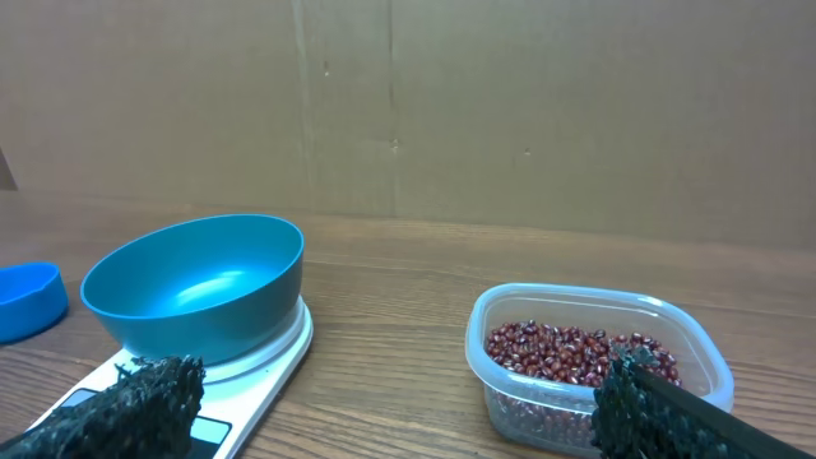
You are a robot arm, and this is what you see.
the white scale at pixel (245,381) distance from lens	320 mm
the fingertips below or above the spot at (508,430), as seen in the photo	above
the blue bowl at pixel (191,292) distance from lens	396 mm
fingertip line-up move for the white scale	125 mm to the left / 170 mm down
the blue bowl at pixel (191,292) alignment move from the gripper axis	207 mm to the left / 150 mm down
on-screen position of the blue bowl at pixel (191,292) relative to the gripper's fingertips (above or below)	above
